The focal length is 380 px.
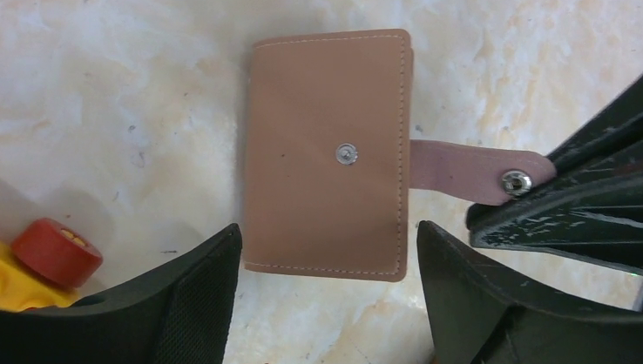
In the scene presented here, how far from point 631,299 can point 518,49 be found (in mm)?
273

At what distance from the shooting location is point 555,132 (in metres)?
0.299

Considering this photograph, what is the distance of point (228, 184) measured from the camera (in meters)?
0.181

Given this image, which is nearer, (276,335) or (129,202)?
(129,202)

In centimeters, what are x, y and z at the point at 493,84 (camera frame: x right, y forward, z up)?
(12.3, 26.5, 7.0)

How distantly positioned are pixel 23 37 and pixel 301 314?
170 millimetres

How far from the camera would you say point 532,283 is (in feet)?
0.284

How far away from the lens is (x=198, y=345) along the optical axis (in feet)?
0.326

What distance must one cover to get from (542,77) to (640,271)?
20.9 centimetres

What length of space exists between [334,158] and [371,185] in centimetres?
1.9

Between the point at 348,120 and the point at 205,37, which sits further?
the point at 205,37

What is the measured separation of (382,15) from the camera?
221mm

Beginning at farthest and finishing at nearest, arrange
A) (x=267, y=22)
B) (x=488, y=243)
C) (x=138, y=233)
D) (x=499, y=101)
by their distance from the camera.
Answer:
(x=499, y=101)
(x=267, y=22)
(x=138, y=233)
(x=488, y=243)

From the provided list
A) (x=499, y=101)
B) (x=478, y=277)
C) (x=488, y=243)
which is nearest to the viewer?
(x=478, y=277)

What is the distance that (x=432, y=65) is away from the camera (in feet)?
0.785

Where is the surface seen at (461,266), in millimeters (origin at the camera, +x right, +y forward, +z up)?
(37, 99, -23)

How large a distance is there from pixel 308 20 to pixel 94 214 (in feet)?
0.455

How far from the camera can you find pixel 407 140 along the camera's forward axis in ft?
0.490

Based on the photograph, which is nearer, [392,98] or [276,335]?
[392,98]

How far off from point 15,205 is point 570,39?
387 mm

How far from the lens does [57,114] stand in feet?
0.493

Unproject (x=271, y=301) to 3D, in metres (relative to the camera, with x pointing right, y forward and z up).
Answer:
(-0.025, 0.190, -0.060)

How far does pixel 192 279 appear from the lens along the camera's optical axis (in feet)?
0.312
